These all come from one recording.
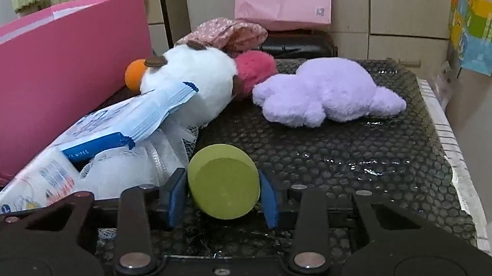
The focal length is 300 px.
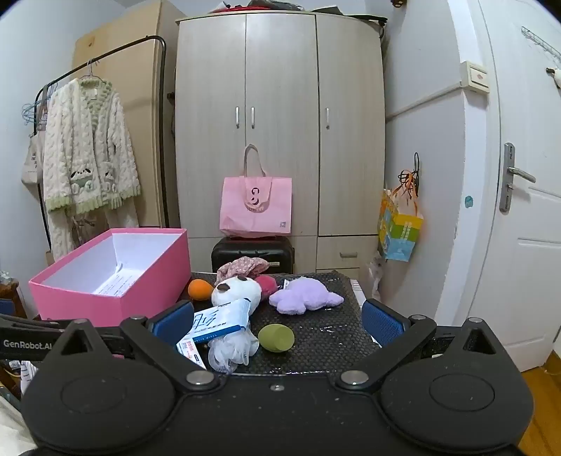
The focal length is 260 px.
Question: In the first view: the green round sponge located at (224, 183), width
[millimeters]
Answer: 33

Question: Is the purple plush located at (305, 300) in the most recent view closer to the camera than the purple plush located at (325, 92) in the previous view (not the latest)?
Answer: no

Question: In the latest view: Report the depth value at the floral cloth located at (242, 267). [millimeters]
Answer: 462

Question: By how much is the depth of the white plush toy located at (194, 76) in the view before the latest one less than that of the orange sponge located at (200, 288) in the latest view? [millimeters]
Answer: 239

